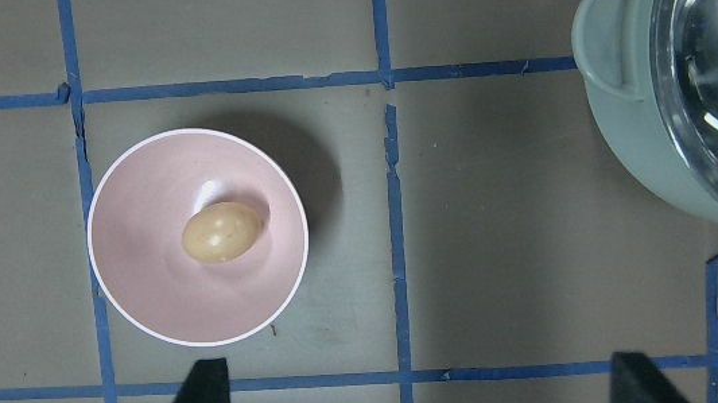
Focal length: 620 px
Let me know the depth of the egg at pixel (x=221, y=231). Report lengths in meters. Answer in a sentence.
The distance from the camera to the egg at pixel (x=221, y=231) is 0.447 m.

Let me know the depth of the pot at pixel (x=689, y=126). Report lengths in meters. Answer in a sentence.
The distance from the camera to the pot at pixel (x=689, y=126) is 0.336 m.

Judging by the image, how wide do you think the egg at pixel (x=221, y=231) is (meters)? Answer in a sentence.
To grasp the egg at pixel (x=221, y=231), the gripper must open about 0.052 m.

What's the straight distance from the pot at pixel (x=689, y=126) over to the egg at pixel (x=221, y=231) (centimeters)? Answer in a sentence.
The egg at pixel (x=221, y=231) lies at a distance from the pot at pixel (x=689, y=126) of about 30.7 cm.

